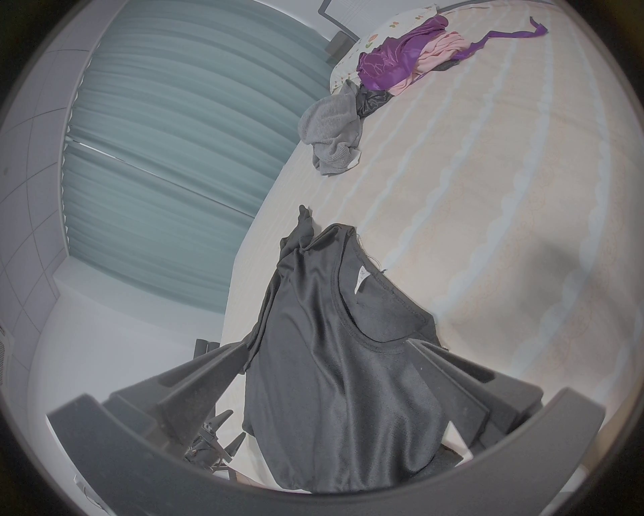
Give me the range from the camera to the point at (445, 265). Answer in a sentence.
The distance between the lens and the point at (445, 265) is 13.5 centimeters.
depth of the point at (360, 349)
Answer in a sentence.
The z-distance from the camera to the point at (360, 349) is 17.2 centimeters.
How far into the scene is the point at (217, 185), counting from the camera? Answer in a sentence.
In this image, the depth of the point at (217, 185) is roughly 132.1 centimeters.
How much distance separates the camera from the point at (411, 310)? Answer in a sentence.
The picture puts the point at (411, 310) at a depth of 14.7 centimeters.
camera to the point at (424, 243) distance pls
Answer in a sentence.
The picture puts the point at (424, 243) at a depth of 15.9 centimeters.
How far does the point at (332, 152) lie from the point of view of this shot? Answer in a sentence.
The picture puts the point at (332, 152) at a depth of 31.0 centimeters.
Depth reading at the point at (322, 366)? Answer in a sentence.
The camera is separated from the point at (322, 366) by 19.8 centimeters.
